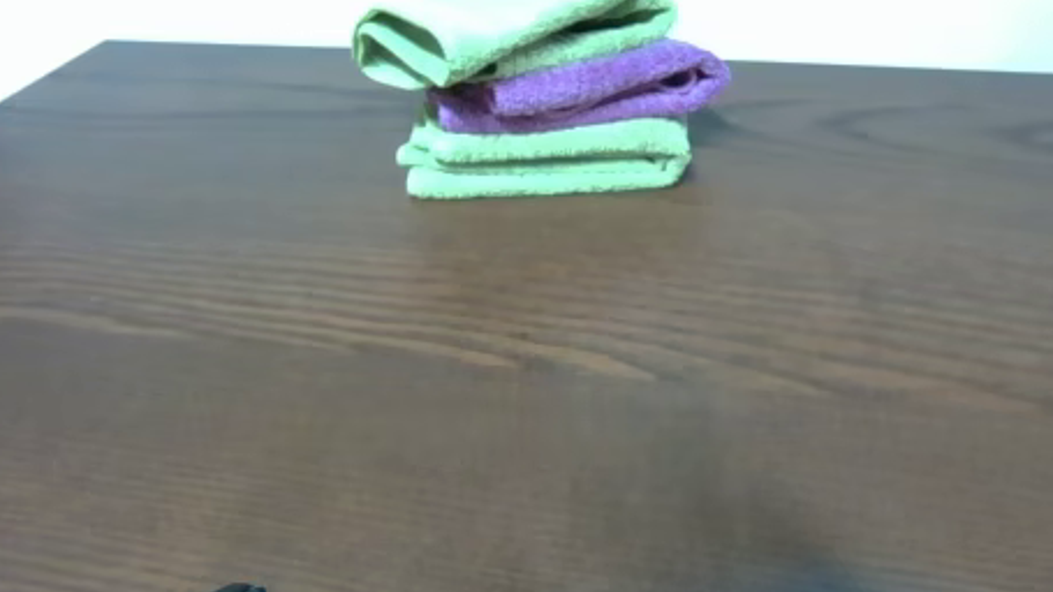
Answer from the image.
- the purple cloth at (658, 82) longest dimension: 0.162 metres
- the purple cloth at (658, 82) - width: 0.031 metres
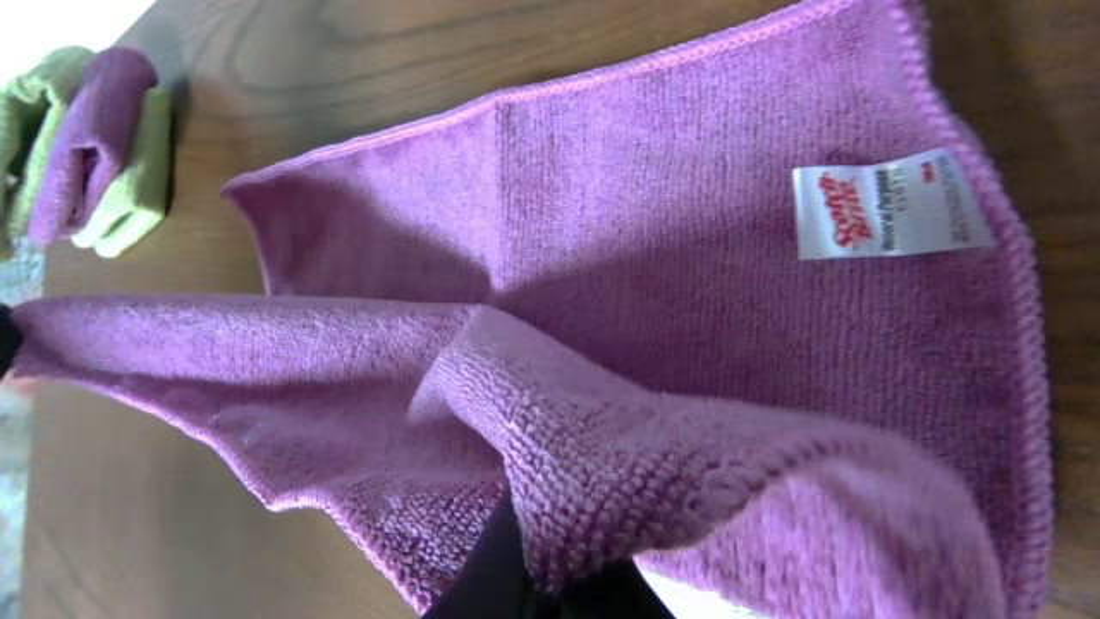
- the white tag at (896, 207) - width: 0.020 metres
